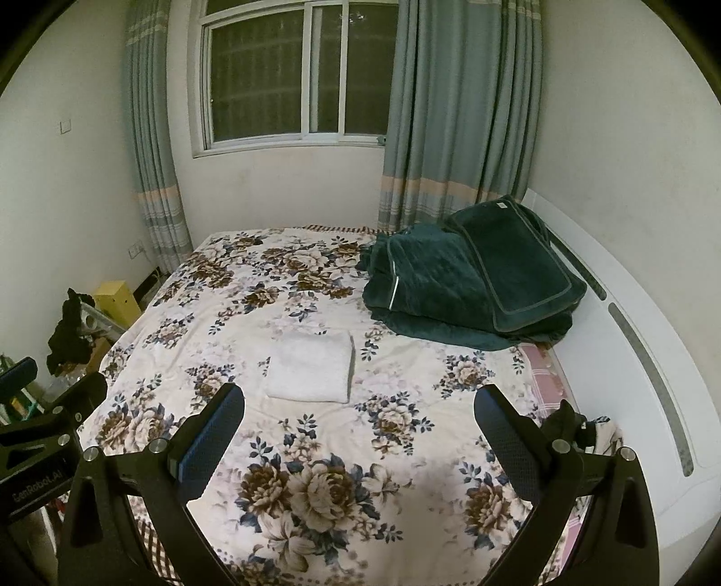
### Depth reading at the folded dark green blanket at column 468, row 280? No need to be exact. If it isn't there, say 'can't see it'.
683 mm

